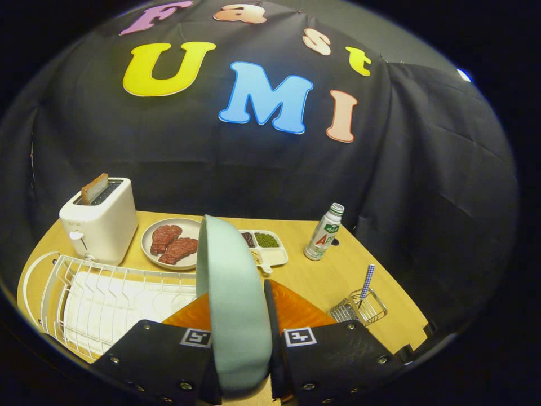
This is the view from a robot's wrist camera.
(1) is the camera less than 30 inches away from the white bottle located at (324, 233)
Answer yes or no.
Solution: Yes
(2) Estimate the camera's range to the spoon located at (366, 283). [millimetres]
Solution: 307 millimetres
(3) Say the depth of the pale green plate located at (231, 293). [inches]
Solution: 3.1 inches
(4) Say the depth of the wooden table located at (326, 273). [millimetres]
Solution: 470 millimetres
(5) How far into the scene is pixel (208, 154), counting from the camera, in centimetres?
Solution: 61.2 centimetres
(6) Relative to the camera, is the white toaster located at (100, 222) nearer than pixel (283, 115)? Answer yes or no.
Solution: Yes
